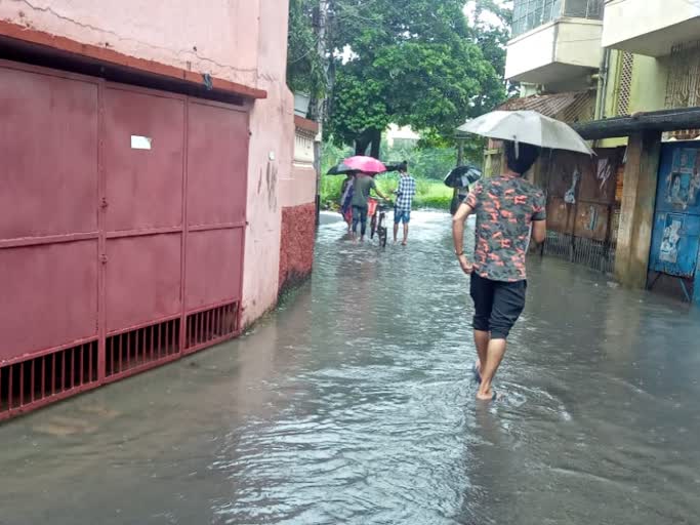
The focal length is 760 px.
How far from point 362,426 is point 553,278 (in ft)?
30.1

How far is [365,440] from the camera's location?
16.3 ft

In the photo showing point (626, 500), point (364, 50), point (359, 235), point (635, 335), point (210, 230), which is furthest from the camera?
point (364, 50)

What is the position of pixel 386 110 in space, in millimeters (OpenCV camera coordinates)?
(1300, -5368, 26698)

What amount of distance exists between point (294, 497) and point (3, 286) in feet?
7.40

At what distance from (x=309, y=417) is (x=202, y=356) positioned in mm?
1850

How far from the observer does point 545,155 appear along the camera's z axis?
18.0 meters

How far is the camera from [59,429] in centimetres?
480

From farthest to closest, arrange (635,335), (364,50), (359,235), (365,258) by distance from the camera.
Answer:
(364,50)
(359,235)
(365,258)
(635,335)

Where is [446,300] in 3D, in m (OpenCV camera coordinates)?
(1.35, 0.54, 10.64)

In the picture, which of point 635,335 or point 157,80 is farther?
point 635,335

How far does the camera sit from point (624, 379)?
6.79 meters

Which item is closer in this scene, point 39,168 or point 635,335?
point 39,168

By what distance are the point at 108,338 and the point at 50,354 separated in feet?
2.15

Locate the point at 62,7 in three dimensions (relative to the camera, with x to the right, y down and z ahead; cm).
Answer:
(-190, -168, 499)

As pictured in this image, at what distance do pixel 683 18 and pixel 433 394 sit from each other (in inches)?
341

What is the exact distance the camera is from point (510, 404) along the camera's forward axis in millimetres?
5885

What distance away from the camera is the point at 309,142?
1140 cm

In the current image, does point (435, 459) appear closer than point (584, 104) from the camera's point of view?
Yes

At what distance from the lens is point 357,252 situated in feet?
52.2

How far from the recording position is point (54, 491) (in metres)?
3.92

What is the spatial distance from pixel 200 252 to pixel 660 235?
26.6 ft

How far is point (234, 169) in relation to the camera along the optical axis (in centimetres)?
726
